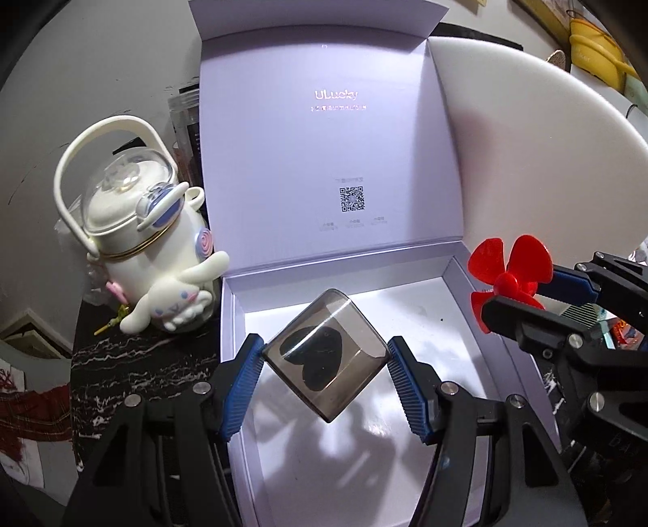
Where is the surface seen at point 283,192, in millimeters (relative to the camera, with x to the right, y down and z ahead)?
(-29, -61, 177)

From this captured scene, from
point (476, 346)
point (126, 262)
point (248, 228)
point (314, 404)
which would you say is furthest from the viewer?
point (476, 346)

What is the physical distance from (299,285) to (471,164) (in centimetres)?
19.1

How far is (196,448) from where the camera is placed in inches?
1.86

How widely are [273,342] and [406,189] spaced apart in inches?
6.45

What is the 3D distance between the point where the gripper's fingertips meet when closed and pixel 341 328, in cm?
3.4

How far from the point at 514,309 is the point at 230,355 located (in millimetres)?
169

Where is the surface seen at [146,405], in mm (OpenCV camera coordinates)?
(-61, 46, 61)

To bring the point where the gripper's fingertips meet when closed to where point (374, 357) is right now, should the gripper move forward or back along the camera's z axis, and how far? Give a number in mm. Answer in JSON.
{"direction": "back", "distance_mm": 30}

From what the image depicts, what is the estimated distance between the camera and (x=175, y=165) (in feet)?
0.49

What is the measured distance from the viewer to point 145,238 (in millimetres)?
124

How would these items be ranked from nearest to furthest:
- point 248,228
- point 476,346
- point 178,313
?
point 178,313 < point 248,228 < point 476,346

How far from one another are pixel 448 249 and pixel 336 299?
165 mm

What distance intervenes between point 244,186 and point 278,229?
0.04 m

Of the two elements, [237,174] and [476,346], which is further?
[476,346]

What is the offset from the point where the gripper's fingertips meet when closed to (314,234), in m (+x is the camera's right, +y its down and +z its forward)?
(-0.006, -0.066, 0.058)

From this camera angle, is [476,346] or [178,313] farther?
[476,346]

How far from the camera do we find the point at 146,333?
0.21 metres

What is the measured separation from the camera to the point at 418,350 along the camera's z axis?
203mm

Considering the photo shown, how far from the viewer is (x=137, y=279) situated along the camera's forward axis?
0.13 m

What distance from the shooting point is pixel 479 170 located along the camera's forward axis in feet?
0.57

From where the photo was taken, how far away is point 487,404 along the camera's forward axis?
65 mm

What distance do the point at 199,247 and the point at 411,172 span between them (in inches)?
6.98

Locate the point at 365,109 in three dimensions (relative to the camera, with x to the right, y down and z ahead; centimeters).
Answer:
(3.4, -13.4, 16.9)

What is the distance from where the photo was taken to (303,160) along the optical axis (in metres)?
0.17

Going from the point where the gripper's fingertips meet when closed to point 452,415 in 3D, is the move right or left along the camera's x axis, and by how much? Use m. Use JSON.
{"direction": "right", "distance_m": 0.040}
